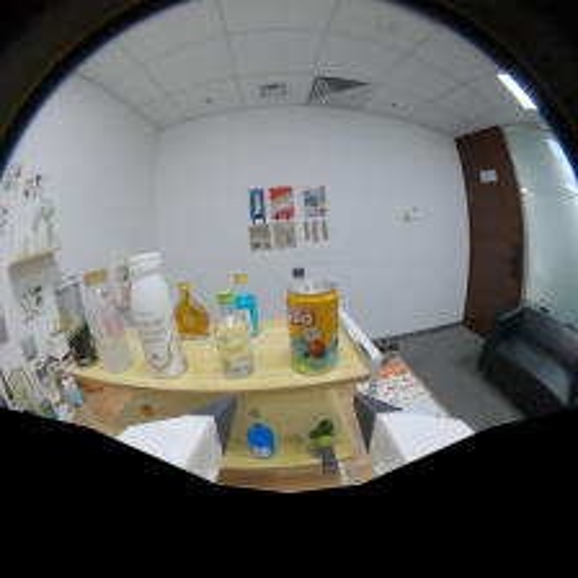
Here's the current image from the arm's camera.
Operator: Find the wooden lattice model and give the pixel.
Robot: Not found
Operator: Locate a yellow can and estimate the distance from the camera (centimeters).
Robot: (313, 328), 22 centimetres
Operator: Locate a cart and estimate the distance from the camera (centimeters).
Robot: (207, 383), 23 centimetres
